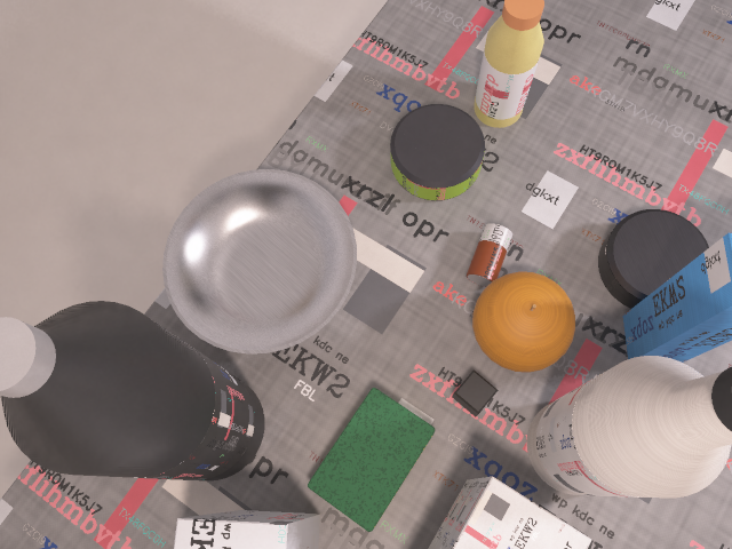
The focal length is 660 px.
Q: Estimate depth: the bowl at (260, 261).
1: 28.4 cm 2: 59.3 cm
A: 2: 59.3 cm
Q: Depth order question: does the spot at (236, 181) come after the spot at (536, 424) going away from the camera?
1: Yes 2: No
A: 1: Yes
Q: checking depth order, the battery at (490, 254) or the bottle at (122, 398) nearer the camera?
1: the battery 2: the bottle
A: 2: the bottle
